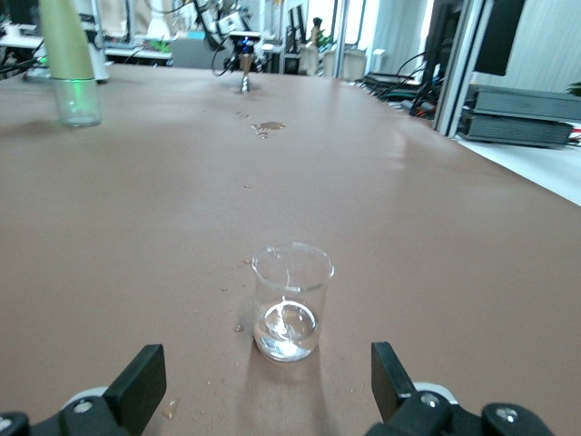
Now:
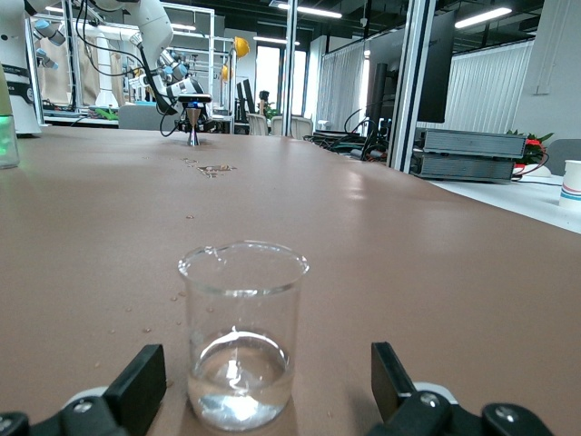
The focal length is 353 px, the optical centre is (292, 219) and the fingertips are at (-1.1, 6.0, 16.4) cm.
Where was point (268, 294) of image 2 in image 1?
[306, 291]
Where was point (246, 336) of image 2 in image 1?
[291, 304]
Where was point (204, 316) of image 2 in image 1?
[266, 293]
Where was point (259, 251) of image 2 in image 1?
[301, 252]
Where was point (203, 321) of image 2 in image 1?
[265, 296]
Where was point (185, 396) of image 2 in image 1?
[252, 337]
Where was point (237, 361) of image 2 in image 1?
[284, 319]
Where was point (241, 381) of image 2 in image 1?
[287, 333]
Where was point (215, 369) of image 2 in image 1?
[271, 323]
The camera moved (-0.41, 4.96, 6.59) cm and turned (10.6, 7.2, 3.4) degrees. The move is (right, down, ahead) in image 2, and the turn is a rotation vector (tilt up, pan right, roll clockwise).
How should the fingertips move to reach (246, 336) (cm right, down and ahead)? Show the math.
In image 1: (291, 304)
Lens distortion: small
Without the rotation = (291, 304) rotated by (-10.6, -7.2, -3.4) degrees = (252, 379)
Parallax in y = 379 - 336 = 43 px
Pixels from centre = 379 - 219 = 160 px
Depth = (focal length × move down - pixels from centre × move ahead) / parallax = (353 × 4.96 - 160 × 6.59) / 43 = (1750.88 - 1054.4) / 43 = 696.48 / 43 = 16.2 cm
Right of the camera = (x - centre x) × depth / focal length = (246 - 292) × 16.2 / 353 = -2.1 cm
Down from the camera = (y - centre y) × depth / focal length = (336 - 219) × 16.2 / 353 = 5.4 cm
Offset = (right, down, depth) - fingertips = (-2.1, 5.4, 16.2) - (-1.1, 6.0, 16.4) = (-1.0, -0.6, -0.2) cm
Between the fingers? yes
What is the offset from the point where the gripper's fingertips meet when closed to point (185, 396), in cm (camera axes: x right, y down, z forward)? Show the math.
In image 1: (252, 337)
Lens distortion: small
Without the rotation = (252, 337) rotated by (-10.6, -7.2, -3.4) degrees = (211, 423)
Parallax in y = 423 - 396 = 27 px
Pixels from centre = 423 - 219 = 204 px
Depth = (focal length × move down - pixels from centre × move ahead) / parallax = (353 × 4.96 - 204 × 6.59) / 27 = (1750.88 - 1344.36) / 27 = 406.52 / 27 = 15.1 cm
Right of the camera = (x - centre x) × depth / focal length = (185 - 292) × 15.1 / 353 = -4.6 cm
Down from the camera = (y - centre y) × depth / focal length = (396 - 219) × 15.1 / 353 = 7.6 cm
Offset = (right, down, depth) - fingertips = (-4.6, 7.6, 15.1) - (-1.1, 6.0, 16.4) = (-3.5, 1.6, -1.3) cm
Between the fingers? maybe
